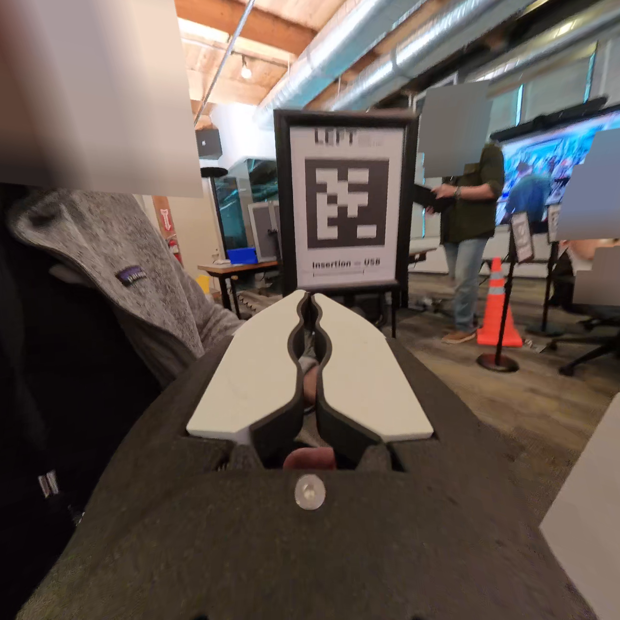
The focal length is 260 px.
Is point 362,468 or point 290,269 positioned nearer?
point 362,468

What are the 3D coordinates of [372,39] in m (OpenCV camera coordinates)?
(0.613, -2.664, 2.565)

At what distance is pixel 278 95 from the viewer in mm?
3591

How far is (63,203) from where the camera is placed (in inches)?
9.74

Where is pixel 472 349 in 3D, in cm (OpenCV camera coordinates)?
(132.5, 32.3, 212.5)

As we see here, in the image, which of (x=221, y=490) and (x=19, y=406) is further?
(x=19, y=406)

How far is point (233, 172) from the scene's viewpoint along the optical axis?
4857 millimetres

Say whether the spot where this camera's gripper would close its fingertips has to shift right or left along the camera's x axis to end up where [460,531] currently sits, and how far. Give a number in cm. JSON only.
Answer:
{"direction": "right", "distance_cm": 2.6}

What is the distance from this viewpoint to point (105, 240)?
283 millimetres

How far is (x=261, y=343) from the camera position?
9.2 centimetres

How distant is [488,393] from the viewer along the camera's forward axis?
5.134ft

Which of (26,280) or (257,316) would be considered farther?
(26,280)

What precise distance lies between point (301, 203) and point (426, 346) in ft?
7.065

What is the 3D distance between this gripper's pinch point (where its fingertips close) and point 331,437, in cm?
8.4

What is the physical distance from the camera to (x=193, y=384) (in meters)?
0.077

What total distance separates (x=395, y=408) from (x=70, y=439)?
29.3cm

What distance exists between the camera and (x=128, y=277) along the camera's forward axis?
283 millimetres

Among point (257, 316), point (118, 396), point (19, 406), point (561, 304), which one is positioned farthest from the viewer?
point (561, 304)

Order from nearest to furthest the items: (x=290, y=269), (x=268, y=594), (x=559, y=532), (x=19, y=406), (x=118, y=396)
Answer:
(x=268, y=594) → (x=559, y=532) → (x=19, y=406) → (x=118, y=396) → (x=290, y=269)

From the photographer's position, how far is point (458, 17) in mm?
2373

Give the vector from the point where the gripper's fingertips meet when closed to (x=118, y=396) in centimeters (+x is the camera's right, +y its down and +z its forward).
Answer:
(-19.6, 9.6, 12.1)

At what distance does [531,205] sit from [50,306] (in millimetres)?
3983

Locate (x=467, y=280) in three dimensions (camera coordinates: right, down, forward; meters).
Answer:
(1.364, -0.257, 2.259)

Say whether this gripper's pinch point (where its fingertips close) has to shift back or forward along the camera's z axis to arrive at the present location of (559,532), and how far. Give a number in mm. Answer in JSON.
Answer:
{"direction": "forward", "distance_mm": 28}

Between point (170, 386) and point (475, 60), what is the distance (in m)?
5.334

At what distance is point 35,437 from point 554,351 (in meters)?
2.697

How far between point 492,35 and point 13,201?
5090mm
